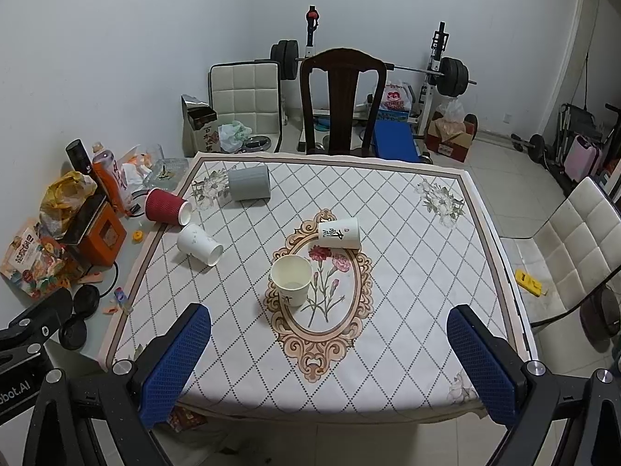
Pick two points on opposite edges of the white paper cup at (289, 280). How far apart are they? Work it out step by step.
True span ~ 7.2 cm
Endpoints: (269, 275), (309, 285)
Apparent span = sqrt((309 - 269)**2 + (285 - 275)**2) = 41 px
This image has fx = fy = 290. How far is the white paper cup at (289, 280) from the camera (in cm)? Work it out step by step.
Depth = focal length * true span / apparent span = 290 * 7.2 / 41 = 50.9 cm
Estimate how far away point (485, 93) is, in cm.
224.2
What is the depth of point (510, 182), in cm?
210.9
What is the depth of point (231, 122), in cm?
143.7
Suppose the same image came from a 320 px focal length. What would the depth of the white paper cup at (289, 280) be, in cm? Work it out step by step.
Depth = focal length * true span / apparent span = 320 * 7.2 / 41 = 56.2 cm
